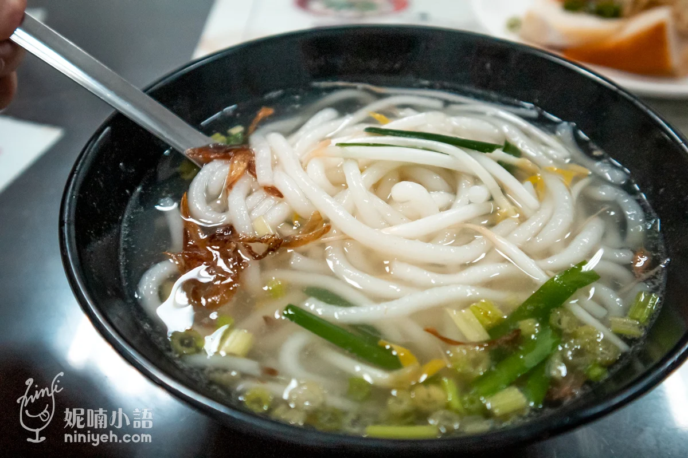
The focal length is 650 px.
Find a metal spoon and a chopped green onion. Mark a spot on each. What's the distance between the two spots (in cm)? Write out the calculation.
Metal spoon: at (106, 85), depth: about 19.7 cm
Chopped green onion: at (437, 138), depth: about 20.7 cm
Difference in the image plane: about 10.3 cm
Depth difference = 20.7 - 19.7 = 1.0 cm
Total distance = sqrt(difference in the image plane^2 + depth difference^2) = sqrt(10.3^2 + 1.0^2) = 10.3 cm
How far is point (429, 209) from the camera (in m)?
0.197
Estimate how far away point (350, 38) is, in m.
0.245
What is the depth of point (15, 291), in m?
0.209
